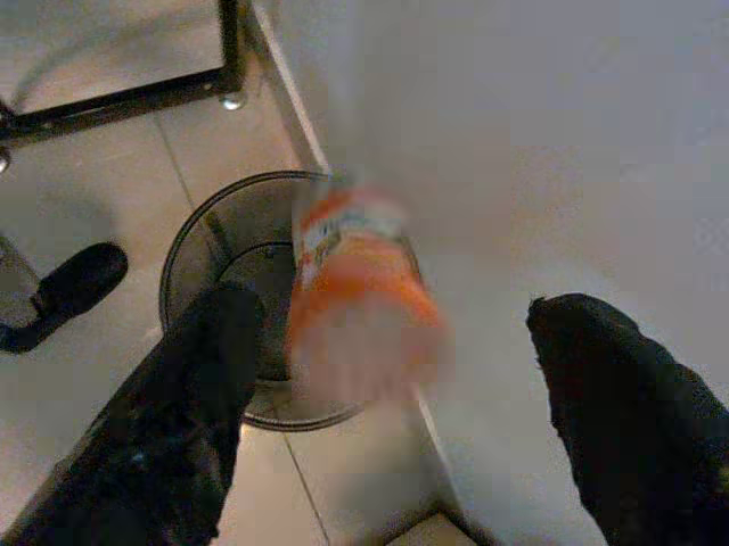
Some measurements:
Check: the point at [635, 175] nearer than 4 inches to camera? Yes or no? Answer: no
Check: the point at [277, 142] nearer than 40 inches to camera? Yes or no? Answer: yes
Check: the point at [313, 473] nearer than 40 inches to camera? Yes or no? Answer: yes
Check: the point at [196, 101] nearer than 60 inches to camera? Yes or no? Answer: yes
